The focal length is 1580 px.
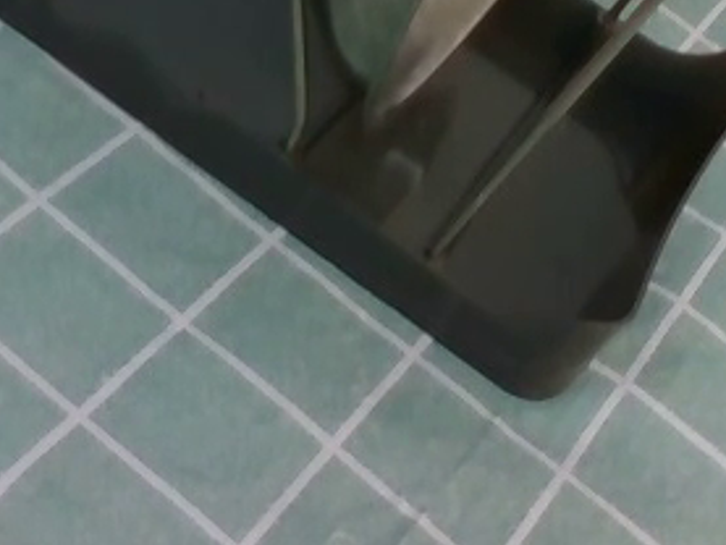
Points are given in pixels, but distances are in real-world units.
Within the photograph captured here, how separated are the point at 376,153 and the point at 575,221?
63 mm

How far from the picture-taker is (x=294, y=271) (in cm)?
41.2

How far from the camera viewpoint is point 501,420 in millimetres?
408

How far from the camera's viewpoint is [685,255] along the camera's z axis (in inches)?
18.62

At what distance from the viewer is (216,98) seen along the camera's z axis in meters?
0.418

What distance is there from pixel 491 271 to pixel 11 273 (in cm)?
13.4

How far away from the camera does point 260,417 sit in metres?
0.381

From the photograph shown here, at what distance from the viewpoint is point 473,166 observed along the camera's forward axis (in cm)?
46.4

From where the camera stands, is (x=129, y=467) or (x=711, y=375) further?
(x=711, y=375)

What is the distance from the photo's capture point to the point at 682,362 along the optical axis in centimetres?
44.5

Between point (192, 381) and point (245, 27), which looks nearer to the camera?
point (192, 381)

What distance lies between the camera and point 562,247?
45.8 cm

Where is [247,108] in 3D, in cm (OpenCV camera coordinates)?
(-3.3, -4.6, 44.5)

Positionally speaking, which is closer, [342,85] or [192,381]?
[192,381]

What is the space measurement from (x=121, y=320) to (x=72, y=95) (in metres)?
0.073

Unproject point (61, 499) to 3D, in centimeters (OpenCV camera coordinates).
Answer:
(-6.6, 4.9, 35.1)

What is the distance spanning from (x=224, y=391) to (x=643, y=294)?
11.7 centimetres

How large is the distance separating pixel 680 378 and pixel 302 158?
0.393ft

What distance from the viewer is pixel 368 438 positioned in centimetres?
38.9

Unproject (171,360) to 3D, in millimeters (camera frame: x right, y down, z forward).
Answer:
(-46, 21, 382)

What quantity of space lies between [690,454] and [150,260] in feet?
0.496
